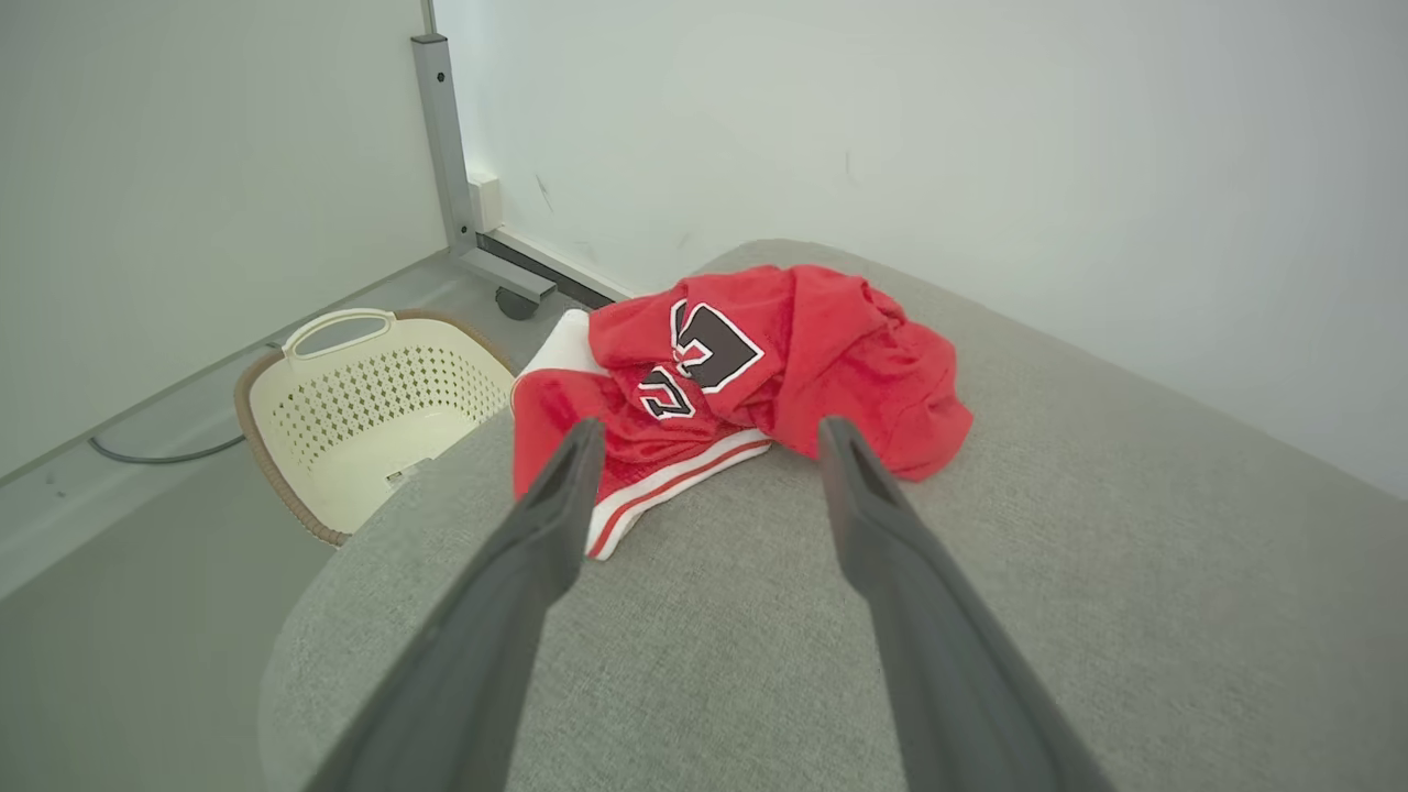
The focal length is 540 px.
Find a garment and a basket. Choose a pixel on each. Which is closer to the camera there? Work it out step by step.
Garment: pixel (711, 366), depth ≈ 25.9 cm
Basket: pixel (354, 408), depth ≈ 63.0 cm
Compare the depths: 25.9 < 63.0
Answer: garment
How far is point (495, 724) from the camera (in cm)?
6.4
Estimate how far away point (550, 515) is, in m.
0.081
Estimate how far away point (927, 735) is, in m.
0.062
